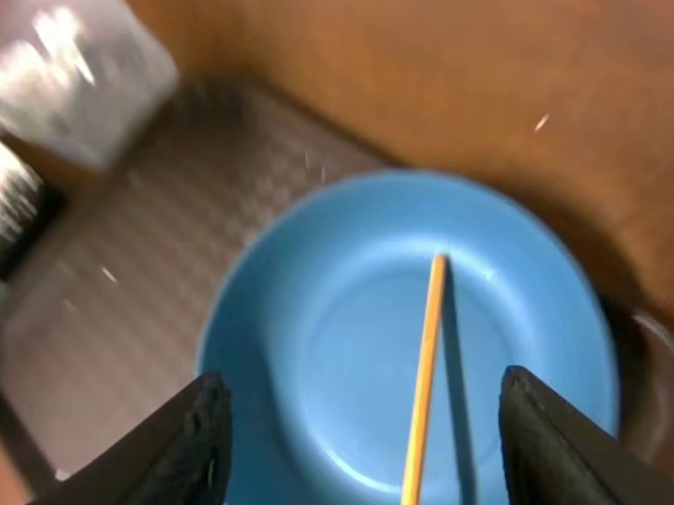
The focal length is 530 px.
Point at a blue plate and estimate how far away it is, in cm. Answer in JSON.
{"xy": [315, 322], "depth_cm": 31.5}
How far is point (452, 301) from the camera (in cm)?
29.4
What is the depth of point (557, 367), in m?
0.250
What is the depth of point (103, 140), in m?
0.408
